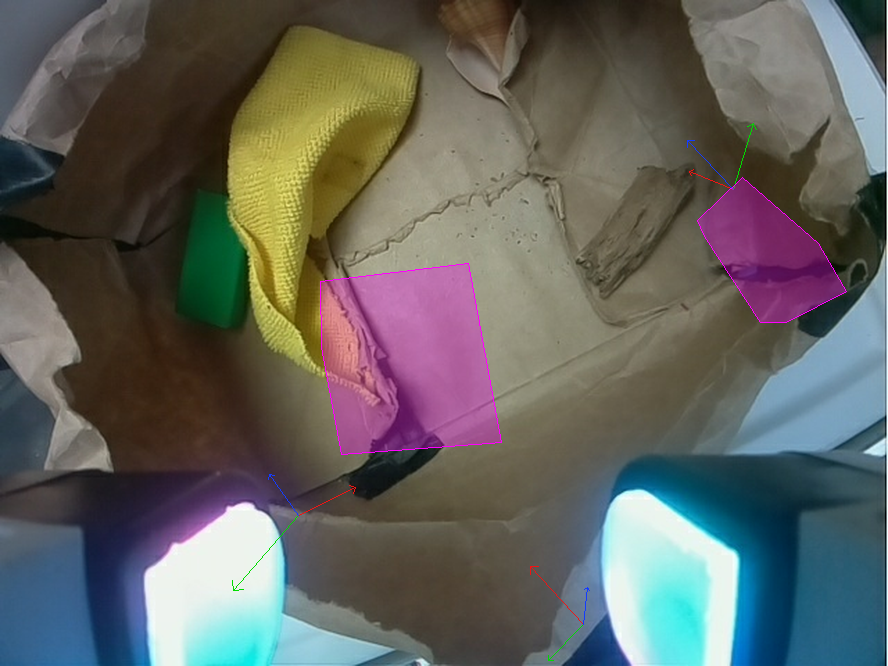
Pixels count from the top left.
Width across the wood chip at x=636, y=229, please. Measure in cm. 2.4
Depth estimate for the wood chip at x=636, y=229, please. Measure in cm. 20.4
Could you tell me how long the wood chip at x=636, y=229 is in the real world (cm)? 6.5
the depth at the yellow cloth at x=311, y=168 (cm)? 18.4
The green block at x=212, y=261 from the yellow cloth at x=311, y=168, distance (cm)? 6.9
